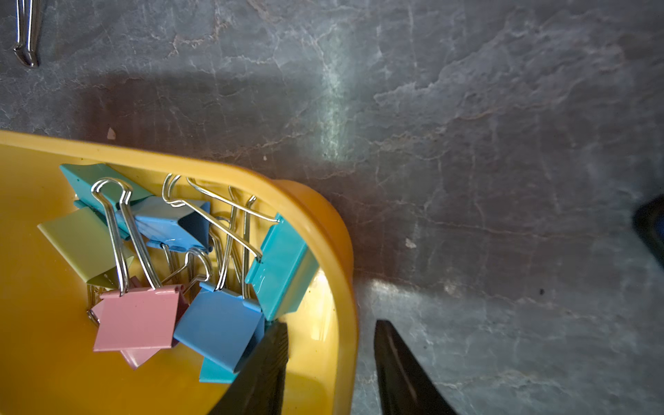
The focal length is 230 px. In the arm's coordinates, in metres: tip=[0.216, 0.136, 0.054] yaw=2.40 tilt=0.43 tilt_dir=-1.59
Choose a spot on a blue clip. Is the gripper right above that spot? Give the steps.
Blue clip: at (280, 277)
Where the gripper would land: (351, 284)
Error right in the image ≈ -0.030 m
Error up in the image ≈ 0.013 m
Image right, in the arm's axes = (cos(yaw), sin(yaw)) = (cos(2.40), sin(2.40)) = (-0.737, 0.675)
Image up, in the arm's axes = (-sin(yaw), cos(yaw)) = (-0.675, -0.737)
Move = error right × image right + error up × image up = -0.030 × (-0.737, 0.675) + 0.013 × (-0.675, -0.737) = (0.013, -0.030) m
New position = tip + move = (0.216, 0.136) + (0.013, -0.030) = (0.229, 0.106) m
Length of the move = √(0.013² + (-0.030)²) = 0.033 m
Lined up (within 0.02 m)? 0.033 ≥ 0.02, so no
